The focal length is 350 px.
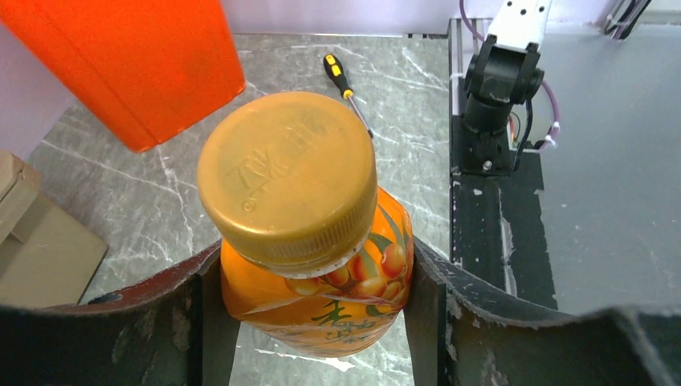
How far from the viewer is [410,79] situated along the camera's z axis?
61.9 cm

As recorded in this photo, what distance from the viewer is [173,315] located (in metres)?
0.075

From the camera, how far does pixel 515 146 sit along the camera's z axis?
0.505m

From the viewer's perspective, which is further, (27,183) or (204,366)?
(27,183)

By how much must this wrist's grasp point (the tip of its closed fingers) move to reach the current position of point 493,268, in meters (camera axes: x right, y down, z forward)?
(0.194, 0.071, 0.272)

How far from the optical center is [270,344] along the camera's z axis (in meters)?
0.397

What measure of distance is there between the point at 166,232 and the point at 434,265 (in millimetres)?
476

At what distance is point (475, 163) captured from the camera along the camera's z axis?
19.45 inches

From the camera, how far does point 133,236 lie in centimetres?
49.0

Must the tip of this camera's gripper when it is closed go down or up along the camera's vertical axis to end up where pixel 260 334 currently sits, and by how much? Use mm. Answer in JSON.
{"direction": "down", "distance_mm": 145}

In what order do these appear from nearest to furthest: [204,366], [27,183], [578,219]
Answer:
[204,366] → [27,183] → [578,219]

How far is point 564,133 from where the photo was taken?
0.522 meters

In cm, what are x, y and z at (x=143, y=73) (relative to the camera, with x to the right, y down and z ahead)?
(-27.7, -17.2, 48.5)

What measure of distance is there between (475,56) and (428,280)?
1.358 feet

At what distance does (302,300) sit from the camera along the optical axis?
0.314ft

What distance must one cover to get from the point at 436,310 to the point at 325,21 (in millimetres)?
775

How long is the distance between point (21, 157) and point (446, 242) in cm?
70.2

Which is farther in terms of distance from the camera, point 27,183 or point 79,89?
point 79,89

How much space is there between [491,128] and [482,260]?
200mm

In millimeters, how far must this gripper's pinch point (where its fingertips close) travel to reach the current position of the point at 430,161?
401

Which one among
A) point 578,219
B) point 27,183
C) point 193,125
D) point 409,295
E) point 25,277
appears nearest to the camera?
point 409,295

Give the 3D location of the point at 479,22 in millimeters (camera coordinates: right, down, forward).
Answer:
(277, -342, 682)

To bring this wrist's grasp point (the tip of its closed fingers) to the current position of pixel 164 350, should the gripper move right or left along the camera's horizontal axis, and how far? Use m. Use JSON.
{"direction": "left", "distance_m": 0.031}

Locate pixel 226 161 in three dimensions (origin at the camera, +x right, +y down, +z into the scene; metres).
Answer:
(-0.024, -0.007, 0.073)

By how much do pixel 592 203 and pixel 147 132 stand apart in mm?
659

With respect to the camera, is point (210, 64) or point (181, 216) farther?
point (210, 64)

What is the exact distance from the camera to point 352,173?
69 millimetres
